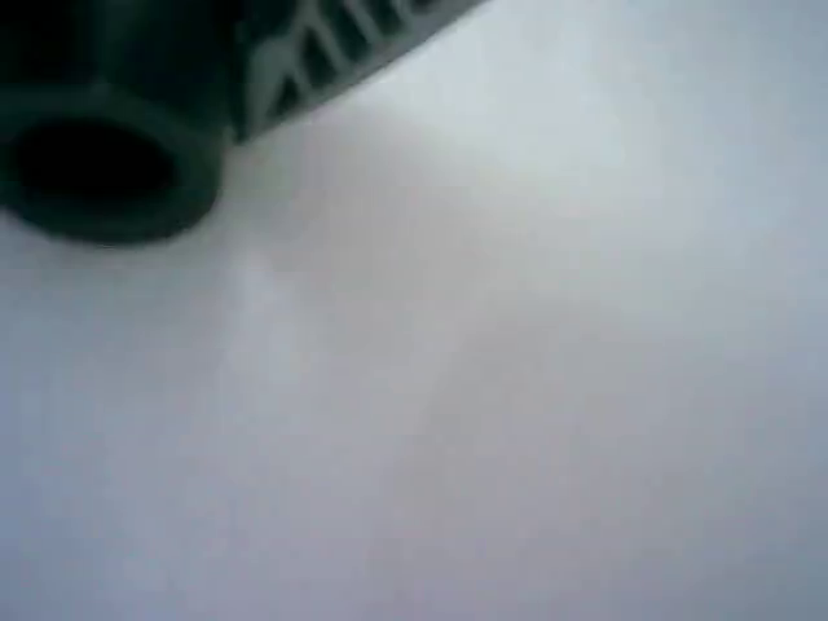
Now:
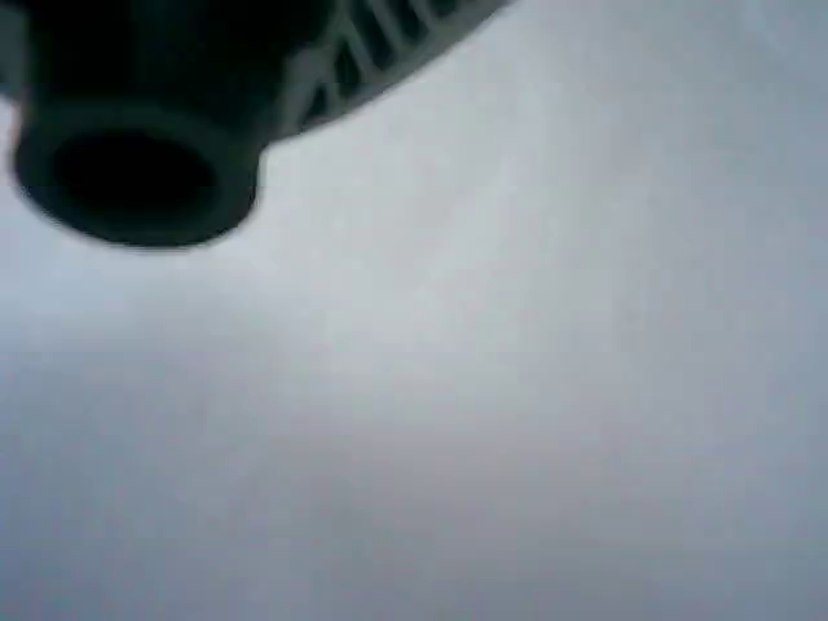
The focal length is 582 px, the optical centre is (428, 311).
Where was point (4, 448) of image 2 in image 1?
out of view
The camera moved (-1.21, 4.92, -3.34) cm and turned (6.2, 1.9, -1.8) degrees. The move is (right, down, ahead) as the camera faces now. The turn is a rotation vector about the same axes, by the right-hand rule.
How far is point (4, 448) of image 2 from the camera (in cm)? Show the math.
In image 1: out of view, so can't triangulate
Depth ≈ 19.3 cm
